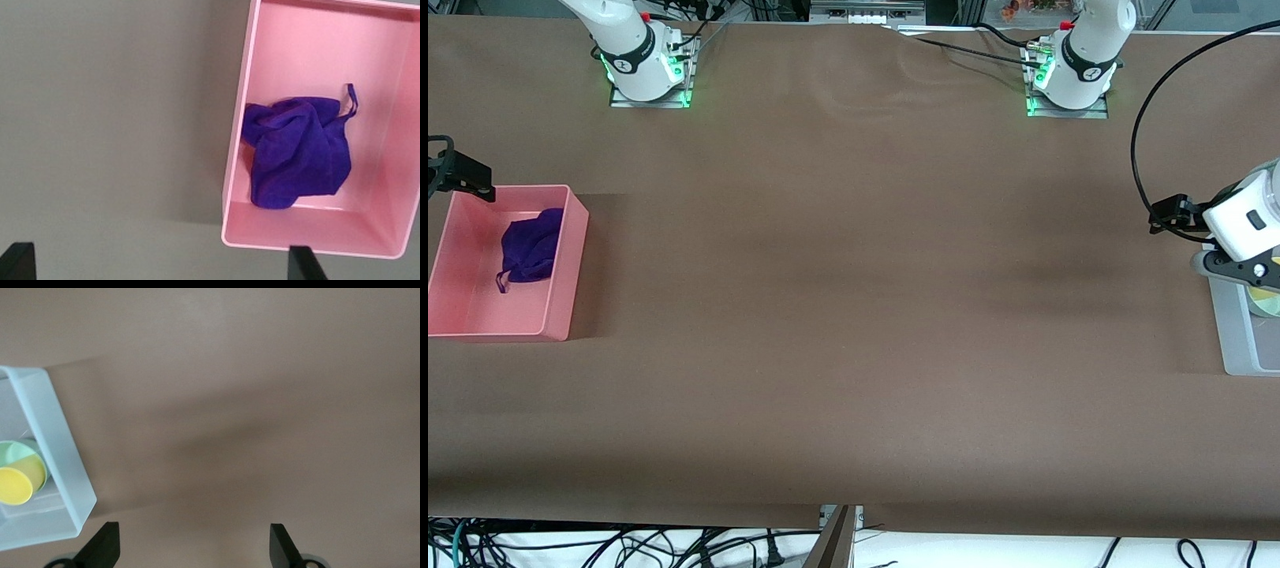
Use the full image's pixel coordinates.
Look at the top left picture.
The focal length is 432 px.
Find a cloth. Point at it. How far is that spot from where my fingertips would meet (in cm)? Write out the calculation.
Where the fingertips would meet: pixel (167, 254), depth ≈ 16.4 cm
Cloth: pixel (298, 149), depth ≈ 57.9 cm
Ahead = object depth - fingertip depth = 57.9 - 16.4 = 41.5 cm
Right of the fingertips ≈ 15.0 cm
Down from the fingertips ≈ 0.9 cm
Distance = √(ahead² + right² + down²) = √(41.5² + 15.0² + 0.9²) = 44.1 cm
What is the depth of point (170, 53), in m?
0.577
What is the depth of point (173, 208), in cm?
63.9
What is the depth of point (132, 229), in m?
0.646
